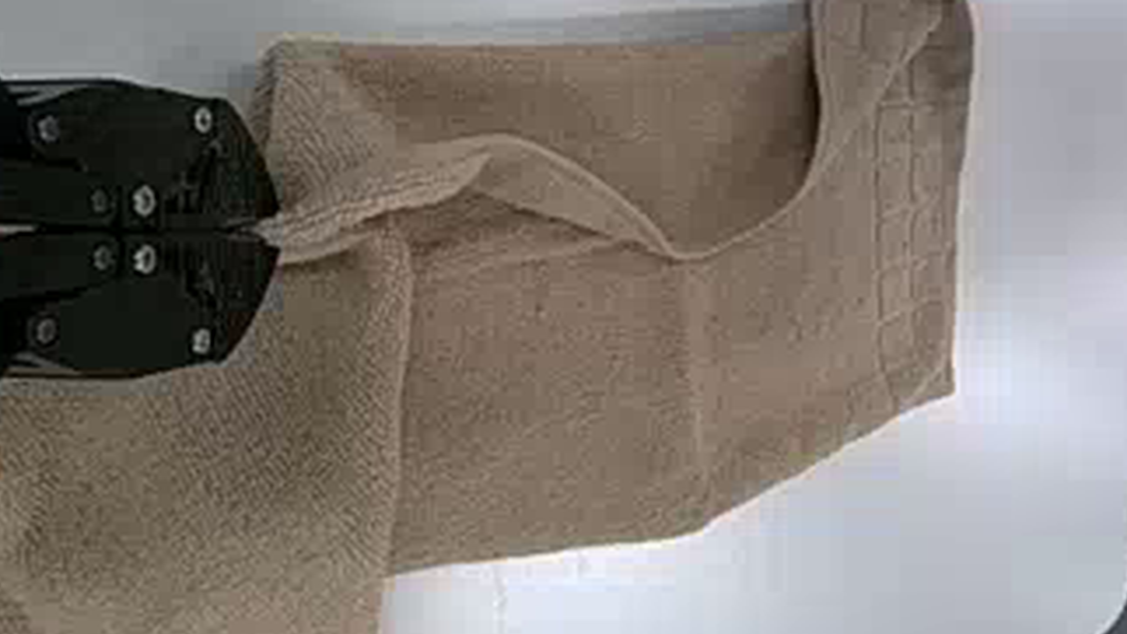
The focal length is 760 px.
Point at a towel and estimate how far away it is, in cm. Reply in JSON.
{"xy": [610, 302], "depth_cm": 31.3}
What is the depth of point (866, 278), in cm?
39.7
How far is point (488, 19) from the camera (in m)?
0.275
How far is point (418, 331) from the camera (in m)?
0.270
